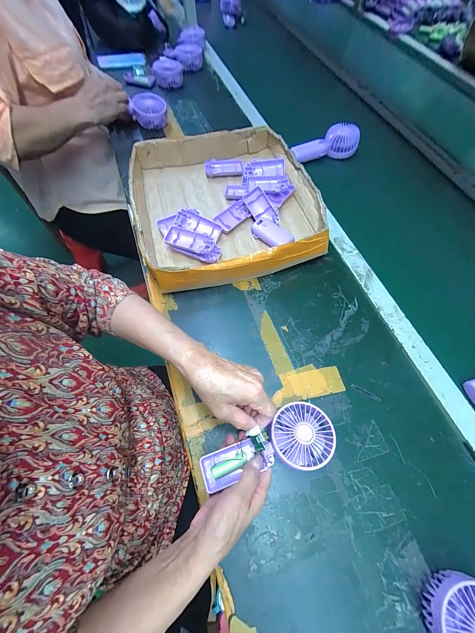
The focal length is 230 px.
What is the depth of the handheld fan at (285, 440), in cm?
30.7
